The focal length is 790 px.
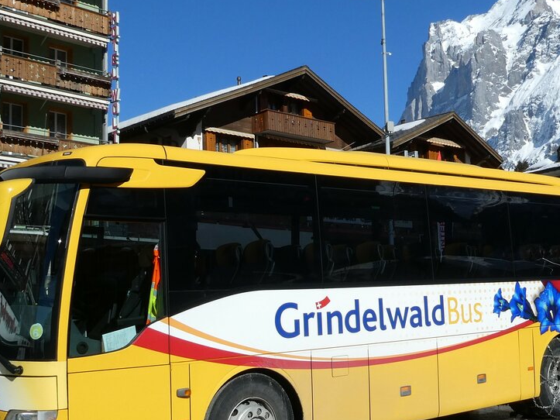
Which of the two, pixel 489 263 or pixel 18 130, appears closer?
pixel 489 263

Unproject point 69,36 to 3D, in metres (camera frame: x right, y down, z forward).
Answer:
(-9.37, -7.72, 35.64)

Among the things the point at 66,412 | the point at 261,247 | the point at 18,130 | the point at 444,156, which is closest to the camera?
the point at 66,412

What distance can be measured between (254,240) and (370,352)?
1.85 meters

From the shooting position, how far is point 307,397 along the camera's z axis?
7588 millimetres

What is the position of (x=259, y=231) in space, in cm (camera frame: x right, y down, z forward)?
(-20, 20, 742)

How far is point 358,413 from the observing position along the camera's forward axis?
7946 millimetres

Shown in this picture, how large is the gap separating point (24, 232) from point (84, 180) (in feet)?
2.12

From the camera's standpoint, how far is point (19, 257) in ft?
20.9

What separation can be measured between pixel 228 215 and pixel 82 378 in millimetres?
1991

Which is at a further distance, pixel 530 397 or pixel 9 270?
pixel 530 397

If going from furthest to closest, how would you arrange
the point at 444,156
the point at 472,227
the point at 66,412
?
the point at 444,156 → the point at 472,227 → the point at 66,412

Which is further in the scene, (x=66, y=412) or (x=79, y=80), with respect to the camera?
(x=79, y=80)

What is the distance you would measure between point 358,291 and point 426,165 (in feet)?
7.07

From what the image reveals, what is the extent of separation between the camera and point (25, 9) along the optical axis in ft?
113

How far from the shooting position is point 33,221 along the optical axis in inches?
251

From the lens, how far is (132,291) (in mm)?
6551

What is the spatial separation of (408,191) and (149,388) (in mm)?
3913

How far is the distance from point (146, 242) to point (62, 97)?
2994 centimetres

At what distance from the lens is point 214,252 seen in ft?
23.3

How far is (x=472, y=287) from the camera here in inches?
368

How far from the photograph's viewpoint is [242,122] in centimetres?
3975

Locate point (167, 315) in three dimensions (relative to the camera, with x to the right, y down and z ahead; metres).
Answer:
(-0.96, 0.91, 6.73)
